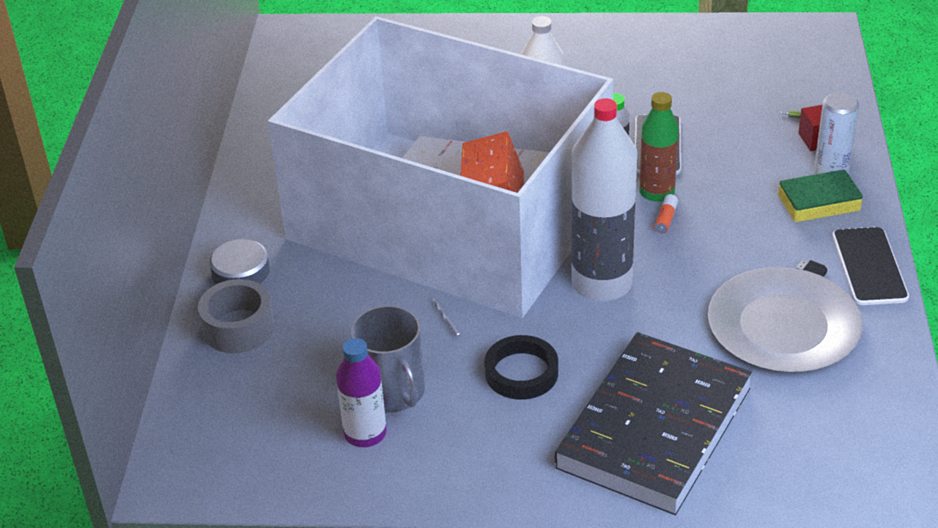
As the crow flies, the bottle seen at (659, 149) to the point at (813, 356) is 41cm.
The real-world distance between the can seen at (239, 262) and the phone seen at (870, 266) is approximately 91cm.
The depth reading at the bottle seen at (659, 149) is 236cm.
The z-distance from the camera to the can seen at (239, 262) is 230cm.
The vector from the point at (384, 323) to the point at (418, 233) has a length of 17cm.
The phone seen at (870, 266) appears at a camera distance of 228cm.
